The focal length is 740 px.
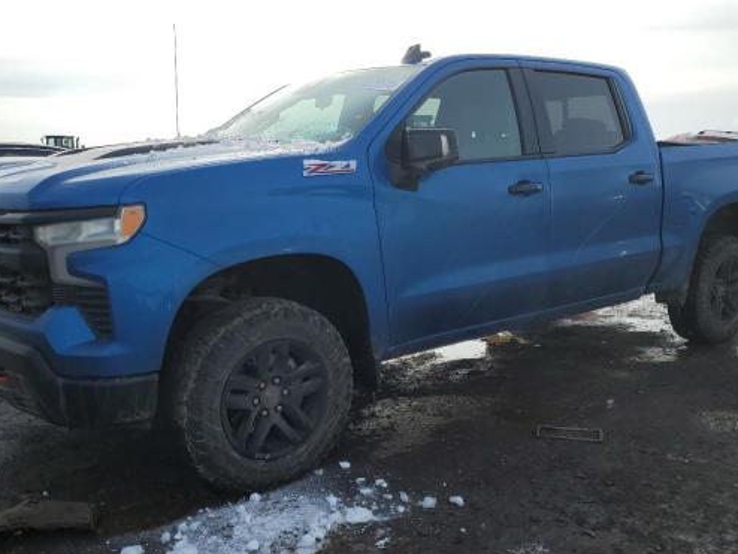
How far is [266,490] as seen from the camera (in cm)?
325

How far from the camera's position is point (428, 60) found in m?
3.97

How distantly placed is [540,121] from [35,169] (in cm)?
265

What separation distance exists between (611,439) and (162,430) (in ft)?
7.99

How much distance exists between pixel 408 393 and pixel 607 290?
1411 mm

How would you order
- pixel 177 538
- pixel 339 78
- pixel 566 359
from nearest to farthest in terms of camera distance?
pixel 177 538 → pixel 339 78 → pixel 566 359

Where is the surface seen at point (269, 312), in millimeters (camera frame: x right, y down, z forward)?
(-426, 154, 3176)

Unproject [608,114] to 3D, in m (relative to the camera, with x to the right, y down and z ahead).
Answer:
(1.55, -1.05, 4.75)

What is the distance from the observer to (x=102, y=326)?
2.83 m

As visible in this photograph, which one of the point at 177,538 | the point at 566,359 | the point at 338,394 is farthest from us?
the point at 566,359

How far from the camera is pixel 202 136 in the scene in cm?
422

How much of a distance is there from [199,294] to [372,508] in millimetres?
1169

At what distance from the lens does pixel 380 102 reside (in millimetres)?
3659

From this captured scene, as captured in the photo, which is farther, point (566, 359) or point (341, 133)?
point (566, 359)

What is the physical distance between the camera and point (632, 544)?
2835 millimetres

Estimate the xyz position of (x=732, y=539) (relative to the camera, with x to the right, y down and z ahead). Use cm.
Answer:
(141, 102, 286)

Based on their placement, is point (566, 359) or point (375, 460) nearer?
point (375, 460)

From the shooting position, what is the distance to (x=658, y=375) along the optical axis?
4994 mm

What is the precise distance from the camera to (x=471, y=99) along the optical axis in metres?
3.98

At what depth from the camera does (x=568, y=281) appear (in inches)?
169

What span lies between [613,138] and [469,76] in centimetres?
123

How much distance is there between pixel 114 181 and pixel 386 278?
4.24ft

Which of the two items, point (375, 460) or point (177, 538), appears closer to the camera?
point (177, 538)
